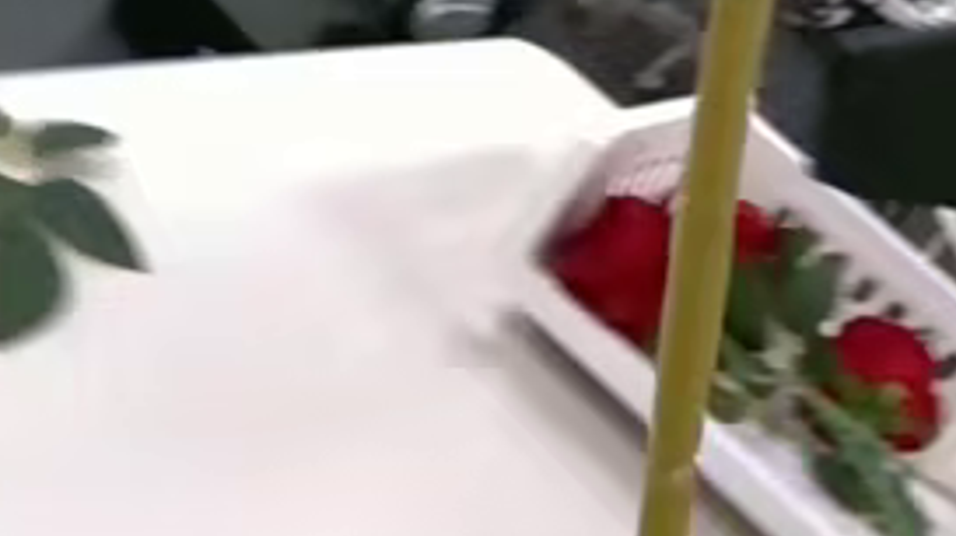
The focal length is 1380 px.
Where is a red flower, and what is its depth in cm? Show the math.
Position in the image: (870, 348)
Edges: (856, 321), (936, 431)
Apparent size = sqrt((936 - 856)^2 + (431 - 321)^2) = 136 px
Real size: about 8.5 cm
Distance = focal length * real size / apparent size = 1380 * 8.5 / 136 = 86.2 cm
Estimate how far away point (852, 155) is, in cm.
18.8
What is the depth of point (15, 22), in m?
2.29
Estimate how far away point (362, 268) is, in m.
0.71
